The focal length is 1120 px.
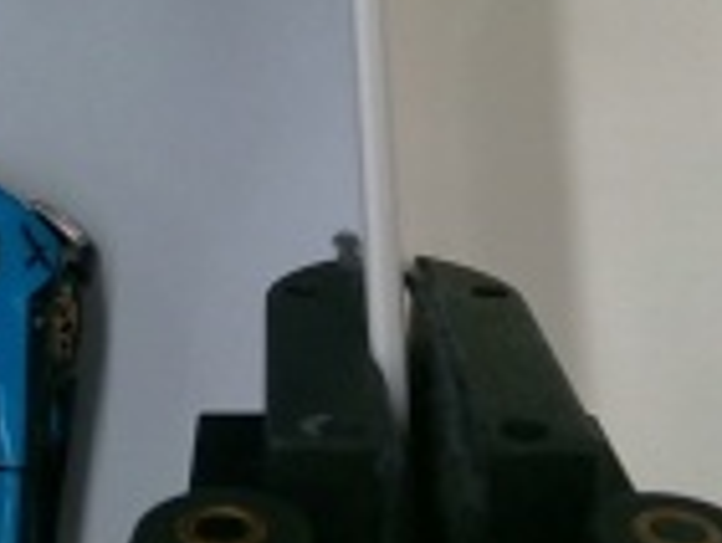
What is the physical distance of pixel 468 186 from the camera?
22.8cm

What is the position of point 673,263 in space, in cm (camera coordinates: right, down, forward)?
(6.1, -0.2, 22.6)

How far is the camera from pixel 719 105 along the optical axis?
9.39 inches

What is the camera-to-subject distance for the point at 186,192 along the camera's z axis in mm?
243

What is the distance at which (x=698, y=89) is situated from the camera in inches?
9.42

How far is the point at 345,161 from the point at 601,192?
0.055 metres

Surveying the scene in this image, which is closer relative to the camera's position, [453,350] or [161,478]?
[453,350]

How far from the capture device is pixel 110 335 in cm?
23.5

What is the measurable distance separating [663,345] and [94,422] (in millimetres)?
116

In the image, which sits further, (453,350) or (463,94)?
(463,94)

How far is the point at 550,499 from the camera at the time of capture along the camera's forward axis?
7.9 cm

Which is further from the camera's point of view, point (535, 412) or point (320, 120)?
point (320, 120)

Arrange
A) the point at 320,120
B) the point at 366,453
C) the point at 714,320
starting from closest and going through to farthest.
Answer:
the point at 366,453 < the point at 714,320 < the point at 320,120

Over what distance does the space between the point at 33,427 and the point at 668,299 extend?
12.6 cm

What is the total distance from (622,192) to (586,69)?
0.028m

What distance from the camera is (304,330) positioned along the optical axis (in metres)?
0.097

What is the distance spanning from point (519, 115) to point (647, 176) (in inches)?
1.13

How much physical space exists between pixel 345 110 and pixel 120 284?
0.063 metres

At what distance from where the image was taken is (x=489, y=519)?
78 millimetres

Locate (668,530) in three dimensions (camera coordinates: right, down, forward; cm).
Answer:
(2.0, 1.7, 7.6)

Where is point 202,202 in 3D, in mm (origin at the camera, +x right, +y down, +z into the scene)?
(-35, -15, 243)

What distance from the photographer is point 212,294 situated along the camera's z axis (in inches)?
9.36

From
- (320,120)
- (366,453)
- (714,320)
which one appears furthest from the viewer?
(320,120)
